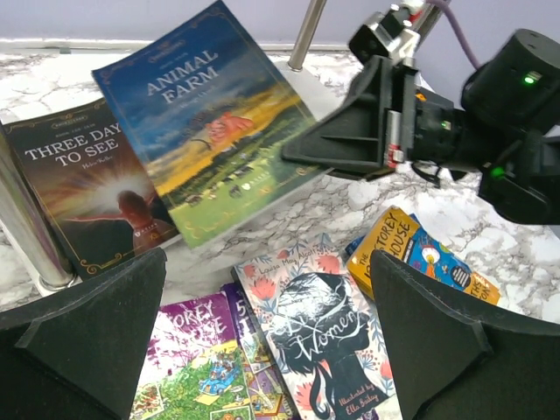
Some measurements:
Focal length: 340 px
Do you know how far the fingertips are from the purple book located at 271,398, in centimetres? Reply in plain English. The distance separating the purple book located at 271,398 from the fingertips is 27 cm.
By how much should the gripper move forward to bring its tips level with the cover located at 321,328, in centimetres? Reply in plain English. In the gripper's forward direction, the gap from the tips to the cover located at 321,328 measures 7 cm.
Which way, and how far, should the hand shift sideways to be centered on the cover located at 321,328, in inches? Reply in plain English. Seen from the wrist camera, the cover located at 321,328 is offset from the fingertips by 2 in to the right.
